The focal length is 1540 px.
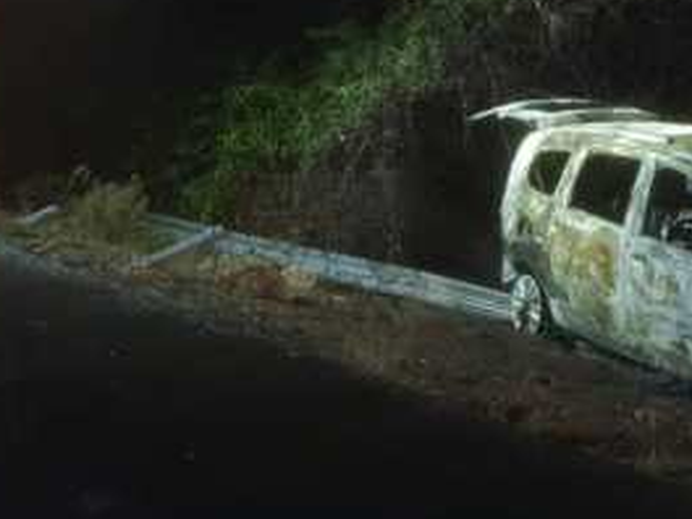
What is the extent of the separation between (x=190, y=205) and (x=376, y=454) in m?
7.91

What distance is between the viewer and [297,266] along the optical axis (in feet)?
34.7

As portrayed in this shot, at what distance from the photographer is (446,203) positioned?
43.8ft

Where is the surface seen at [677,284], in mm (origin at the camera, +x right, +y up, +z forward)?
(1720, -128, 8235)

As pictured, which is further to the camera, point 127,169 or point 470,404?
point 127,169

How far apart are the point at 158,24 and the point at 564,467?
1734cm

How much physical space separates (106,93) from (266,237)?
7855 millimetres

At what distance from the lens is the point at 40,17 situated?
23.4 m

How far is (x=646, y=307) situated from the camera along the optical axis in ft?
28.0

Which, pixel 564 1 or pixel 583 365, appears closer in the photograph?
pixel 583 365

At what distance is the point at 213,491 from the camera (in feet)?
19.5

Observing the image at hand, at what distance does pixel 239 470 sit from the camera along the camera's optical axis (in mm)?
6200

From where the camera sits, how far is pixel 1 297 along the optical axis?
968 centimetres

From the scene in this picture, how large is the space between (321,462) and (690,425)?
1.65m

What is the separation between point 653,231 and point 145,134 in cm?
885

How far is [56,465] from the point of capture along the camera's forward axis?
20.6 ft

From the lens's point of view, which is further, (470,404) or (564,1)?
(564,1)

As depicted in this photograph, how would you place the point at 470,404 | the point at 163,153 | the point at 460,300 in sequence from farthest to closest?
1. the point at 163,153
2. the point at 460,300
3. the point at 470,404

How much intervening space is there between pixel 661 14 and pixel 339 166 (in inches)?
117

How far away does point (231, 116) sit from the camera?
14.0 meters

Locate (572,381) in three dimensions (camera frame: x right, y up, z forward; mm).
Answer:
(1105, -596, 7713)

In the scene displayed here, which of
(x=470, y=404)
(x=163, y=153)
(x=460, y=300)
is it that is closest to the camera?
(x=470, y=404)

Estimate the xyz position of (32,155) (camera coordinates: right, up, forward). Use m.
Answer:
(-3.56, 1.18, 17.32)
